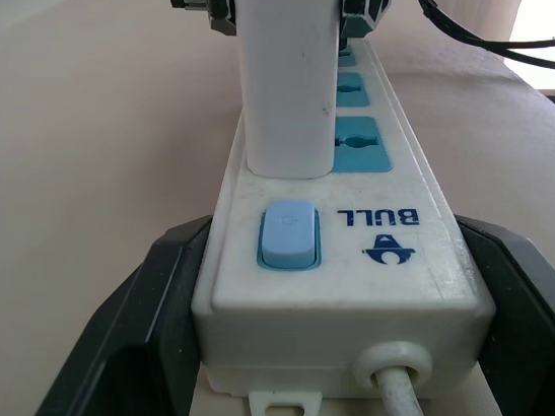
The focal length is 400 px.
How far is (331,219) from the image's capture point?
0.09 meters

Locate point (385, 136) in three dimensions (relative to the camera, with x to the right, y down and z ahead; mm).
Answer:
(33, -22, 121)

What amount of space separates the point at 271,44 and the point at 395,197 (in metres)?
0.04

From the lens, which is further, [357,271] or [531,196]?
[531,196]

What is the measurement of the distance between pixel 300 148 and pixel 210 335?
0.05m

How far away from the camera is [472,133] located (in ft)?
0.63

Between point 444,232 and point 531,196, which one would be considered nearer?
point 444,232

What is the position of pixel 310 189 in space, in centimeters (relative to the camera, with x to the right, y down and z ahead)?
(0.8, -0.5, 9.9)

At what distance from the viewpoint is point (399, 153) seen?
11.2 centimetres

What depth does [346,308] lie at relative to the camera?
0.07 meters

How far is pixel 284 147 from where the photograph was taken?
9.8 cm

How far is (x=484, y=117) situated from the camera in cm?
20.6

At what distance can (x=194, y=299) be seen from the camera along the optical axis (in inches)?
2.97

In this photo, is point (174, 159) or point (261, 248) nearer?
point (261, 248)

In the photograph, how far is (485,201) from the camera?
0.15 metres

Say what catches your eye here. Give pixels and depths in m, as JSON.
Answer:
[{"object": "blue switch", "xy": [288, 234], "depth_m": 0.083}, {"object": "white charger", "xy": [288, 68], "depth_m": 0.085}]

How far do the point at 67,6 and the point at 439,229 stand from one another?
0.47 metres

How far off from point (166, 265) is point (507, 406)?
2.59 inches
